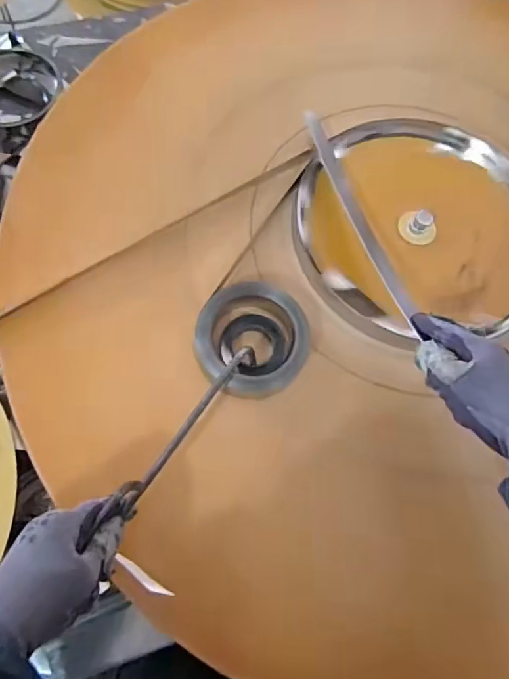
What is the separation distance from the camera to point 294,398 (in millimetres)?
521

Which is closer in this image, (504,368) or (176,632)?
(504,368)

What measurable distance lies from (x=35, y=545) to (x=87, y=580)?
1.74 inches

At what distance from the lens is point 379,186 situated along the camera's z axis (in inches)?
23.66

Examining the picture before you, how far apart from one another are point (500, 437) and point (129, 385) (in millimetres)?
338

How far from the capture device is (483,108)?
2.547 ft

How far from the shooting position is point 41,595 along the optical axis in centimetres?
35.6

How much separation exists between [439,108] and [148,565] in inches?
30.57

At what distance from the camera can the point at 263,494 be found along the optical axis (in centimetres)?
50.0

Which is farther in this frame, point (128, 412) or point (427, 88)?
point (427, 88)

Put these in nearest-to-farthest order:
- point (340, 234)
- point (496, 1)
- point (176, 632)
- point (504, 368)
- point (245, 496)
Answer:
point (504, 368), point (176, 632), point (245, 496), point (340, 234), point (496, 1)

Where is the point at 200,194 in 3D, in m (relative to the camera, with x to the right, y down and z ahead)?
(-0.068, -0.184, 0.627)

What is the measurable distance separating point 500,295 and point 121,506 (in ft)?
1.428

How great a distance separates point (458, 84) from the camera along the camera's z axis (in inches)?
31.06

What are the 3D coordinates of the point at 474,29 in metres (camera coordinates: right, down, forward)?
(0.342, -0.481, 0.756)

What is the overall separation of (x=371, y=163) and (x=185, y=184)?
232mm

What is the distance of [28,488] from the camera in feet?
1.706

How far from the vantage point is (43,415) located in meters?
0.501

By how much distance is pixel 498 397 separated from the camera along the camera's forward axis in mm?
392

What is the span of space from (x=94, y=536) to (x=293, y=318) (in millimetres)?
259

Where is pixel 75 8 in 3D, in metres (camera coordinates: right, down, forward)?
(-0.590, -1.088, 1.553)

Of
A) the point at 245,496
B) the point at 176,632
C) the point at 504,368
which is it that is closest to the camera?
the point at 504,368

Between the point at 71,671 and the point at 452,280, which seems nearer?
the point at 71,671
